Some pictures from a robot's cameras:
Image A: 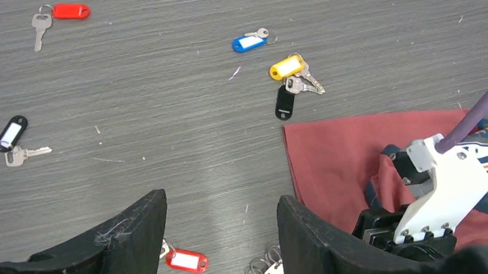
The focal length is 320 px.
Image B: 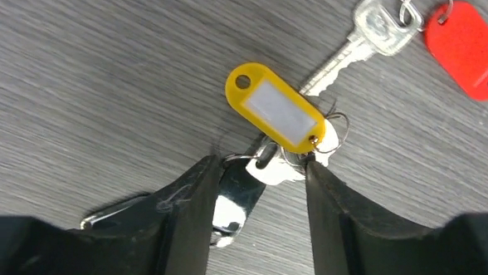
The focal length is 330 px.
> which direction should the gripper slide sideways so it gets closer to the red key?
right
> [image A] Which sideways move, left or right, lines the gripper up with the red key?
left
